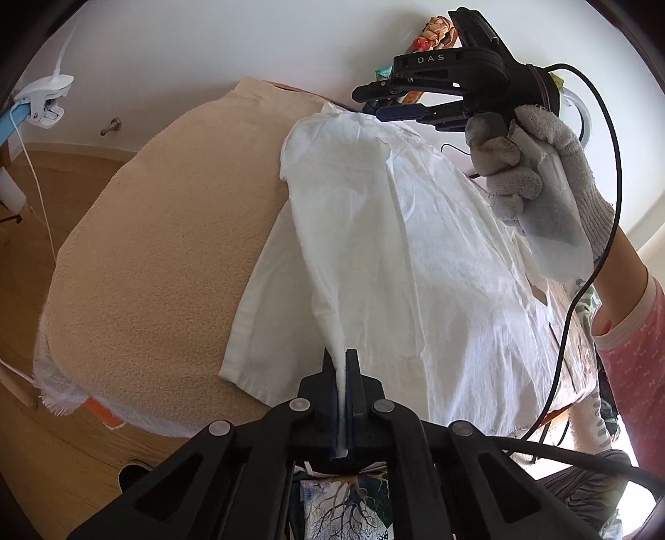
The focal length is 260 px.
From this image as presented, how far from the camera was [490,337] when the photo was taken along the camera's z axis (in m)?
0.199

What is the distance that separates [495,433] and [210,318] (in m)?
0.230

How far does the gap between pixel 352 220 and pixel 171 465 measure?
188 mm

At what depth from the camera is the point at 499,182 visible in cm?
13.7

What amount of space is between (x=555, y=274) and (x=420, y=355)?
0.117 m

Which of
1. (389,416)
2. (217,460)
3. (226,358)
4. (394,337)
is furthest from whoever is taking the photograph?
(394,337)

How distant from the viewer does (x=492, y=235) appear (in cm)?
36.1

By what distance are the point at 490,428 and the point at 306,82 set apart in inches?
27.07

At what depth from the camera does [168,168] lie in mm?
161

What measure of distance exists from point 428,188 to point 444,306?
21.7 cm

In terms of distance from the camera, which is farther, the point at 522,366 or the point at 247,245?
the point at 522,366

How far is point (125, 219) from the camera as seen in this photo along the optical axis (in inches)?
4.89

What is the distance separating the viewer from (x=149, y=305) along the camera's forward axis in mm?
111

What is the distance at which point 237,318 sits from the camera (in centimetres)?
12.8

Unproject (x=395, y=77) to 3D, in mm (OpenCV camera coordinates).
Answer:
(48, -167, 151)

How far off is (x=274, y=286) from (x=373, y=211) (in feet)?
0.364

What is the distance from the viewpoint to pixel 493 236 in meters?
0.361

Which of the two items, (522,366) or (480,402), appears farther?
(522,366)

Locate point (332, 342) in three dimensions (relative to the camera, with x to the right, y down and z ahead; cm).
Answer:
(-0.2, 2.7, 12.0)

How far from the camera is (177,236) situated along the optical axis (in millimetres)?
138

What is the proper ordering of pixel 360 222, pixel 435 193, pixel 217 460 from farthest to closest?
pixel 435 193, pixel 360 222, pixel 217 460

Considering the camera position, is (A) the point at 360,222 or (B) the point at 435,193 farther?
(B) the point at 435,193

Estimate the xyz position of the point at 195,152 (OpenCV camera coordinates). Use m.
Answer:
(-0.127, -0.121, 0.184)
